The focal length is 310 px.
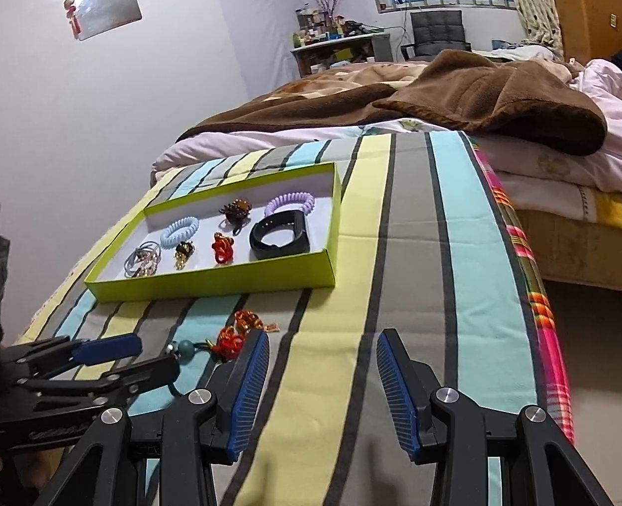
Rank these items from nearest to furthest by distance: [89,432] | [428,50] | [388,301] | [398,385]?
[89,432] < [398,385] < [388,301] < [428,50]

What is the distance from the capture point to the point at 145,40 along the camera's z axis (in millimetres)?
1153

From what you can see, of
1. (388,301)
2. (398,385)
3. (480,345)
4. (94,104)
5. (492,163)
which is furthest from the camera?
(94,104)

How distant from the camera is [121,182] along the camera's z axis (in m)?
1.264

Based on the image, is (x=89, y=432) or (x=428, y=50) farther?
(x=428, y=50)

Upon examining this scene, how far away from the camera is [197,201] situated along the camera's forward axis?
0.368 metres

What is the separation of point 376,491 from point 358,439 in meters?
0.031

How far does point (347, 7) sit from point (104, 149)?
91.43 inches

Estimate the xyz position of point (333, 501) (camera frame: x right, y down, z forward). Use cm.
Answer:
(1.0, 11.7, 10.9)

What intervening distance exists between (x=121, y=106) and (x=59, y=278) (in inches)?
34.02

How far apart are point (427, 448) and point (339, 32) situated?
9.478ft

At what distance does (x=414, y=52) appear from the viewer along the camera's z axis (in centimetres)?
200.0

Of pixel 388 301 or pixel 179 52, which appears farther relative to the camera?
pixel 179 52

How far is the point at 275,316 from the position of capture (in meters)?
0.217

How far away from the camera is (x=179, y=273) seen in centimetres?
23.4

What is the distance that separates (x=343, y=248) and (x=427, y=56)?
7.896 ft

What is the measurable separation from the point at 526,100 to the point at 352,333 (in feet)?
1.587

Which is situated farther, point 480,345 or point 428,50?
point 428,50

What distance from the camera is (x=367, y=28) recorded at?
1892mm

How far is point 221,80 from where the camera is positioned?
5.505ft

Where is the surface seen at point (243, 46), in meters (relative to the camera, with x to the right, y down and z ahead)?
(-0.483, -1.450, 1.752)

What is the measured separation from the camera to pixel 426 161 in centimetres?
34.4

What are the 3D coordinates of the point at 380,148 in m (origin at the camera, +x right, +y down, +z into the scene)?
(0.096, -0.148, 0.405)
